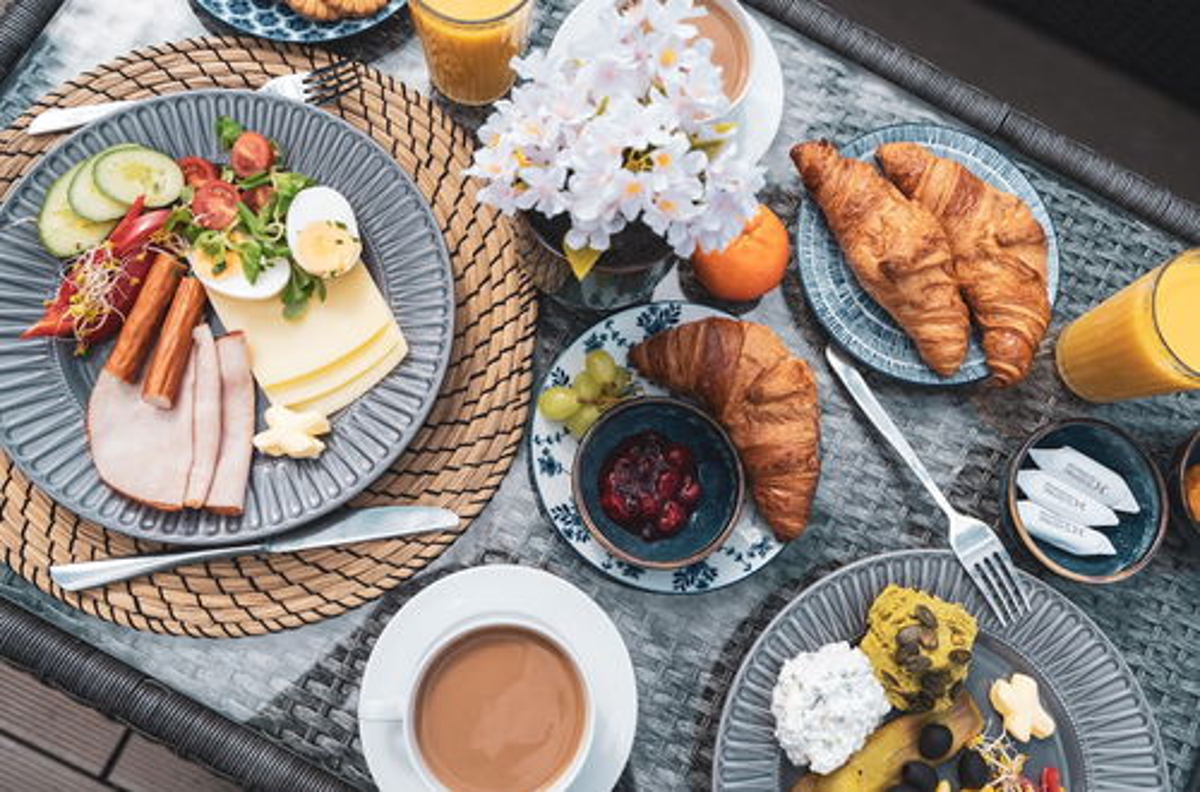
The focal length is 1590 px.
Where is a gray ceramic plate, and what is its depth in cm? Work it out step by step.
Pixel: (860, 306)
Endpoints: (841, 346), (985, 145)
Size in pixels = √((985 - 841)² + (346 - 145)²) = 247 px
Real size ≈ 13.9 cm
Depth = focal length · real size / size in pixels = 1590 · 13.9 / 247 = 89.5 cm
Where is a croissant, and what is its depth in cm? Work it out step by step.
Pixel: (985, 253)
Endpoints: (918, 145), (1035, 351)
Size in pixels = √((1035 - 918)² + (351 - 145)²) = 237 px
Real size ≈ 13.3 cm
Depth = focal length · real size / size in pixels = 1590 · 13.3 / 237 = 89.2 cm
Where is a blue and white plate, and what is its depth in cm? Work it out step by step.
Pixel: (565, 445)
Endpoints: (582, 337), (687, 591)
Size in pixels = √((687 - 582)² + (591 - 337)²) = 275 px
Real size ≈ 14.9 cm
Depth = focal length · real size / size in pixels = 1590 · 14.9 / 275 = 86.1 cm
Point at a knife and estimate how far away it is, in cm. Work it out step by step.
Pixel: (272, 546)
Endpoints: (56, 579), (454, 517)
Size in pixels = √((454 - 56)² + (579 - 517)²) = 403 px
Real size ≈ 21.3 cm
Depth = focal length · real size / size in pixels = 1590 · 21.3 / 403 = 84.0 cm
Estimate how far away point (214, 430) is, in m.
0.835
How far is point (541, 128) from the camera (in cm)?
72.0
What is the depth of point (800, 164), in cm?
89.1
